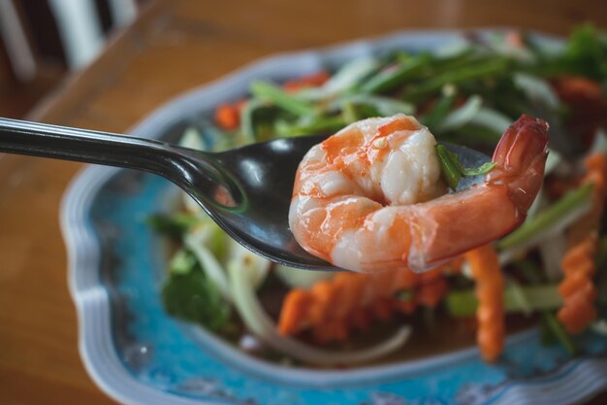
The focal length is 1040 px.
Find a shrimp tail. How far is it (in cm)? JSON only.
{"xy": [522, 160], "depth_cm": 21.6}
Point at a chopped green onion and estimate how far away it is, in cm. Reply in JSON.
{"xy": [510, 299], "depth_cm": 29.4}
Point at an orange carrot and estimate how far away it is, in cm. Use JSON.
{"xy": [358, 300], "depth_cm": 29.3}
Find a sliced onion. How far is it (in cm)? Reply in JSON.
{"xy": [296, 346], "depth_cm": 29.4}
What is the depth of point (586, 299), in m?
0.28
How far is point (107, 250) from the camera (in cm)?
30.7
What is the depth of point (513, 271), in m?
0.31
